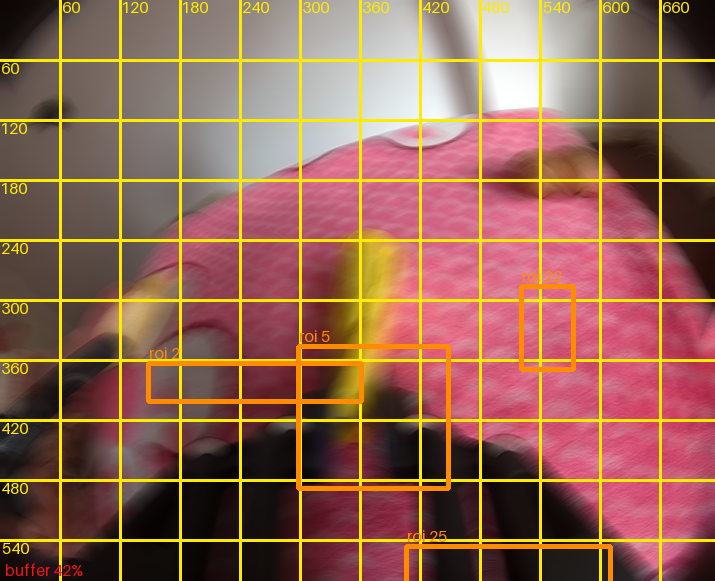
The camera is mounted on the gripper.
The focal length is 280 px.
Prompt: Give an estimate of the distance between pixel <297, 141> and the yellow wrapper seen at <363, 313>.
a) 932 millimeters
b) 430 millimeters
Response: a

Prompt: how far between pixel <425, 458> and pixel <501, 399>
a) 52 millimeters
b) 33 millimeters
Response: a

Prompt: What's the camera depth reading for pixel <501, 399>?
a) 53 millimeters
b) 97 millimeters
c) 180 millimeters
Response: b

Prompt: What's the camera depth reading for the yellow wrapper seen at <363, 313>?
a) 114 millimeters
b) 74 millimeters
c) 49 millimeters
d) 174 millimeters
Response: a

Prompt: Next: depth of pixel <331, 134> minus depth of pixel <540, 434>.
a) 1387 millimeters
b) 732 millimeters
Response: b

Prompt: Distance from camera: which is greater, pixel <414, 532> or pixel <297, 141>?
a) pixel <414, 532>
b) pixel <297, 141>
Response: b

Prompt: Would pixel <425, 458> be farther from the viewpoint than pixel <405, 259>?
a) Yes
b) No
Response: b

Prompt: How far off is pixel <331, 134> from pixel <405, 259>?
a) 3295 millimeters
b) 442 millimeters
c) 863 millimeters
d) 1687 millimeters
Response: c

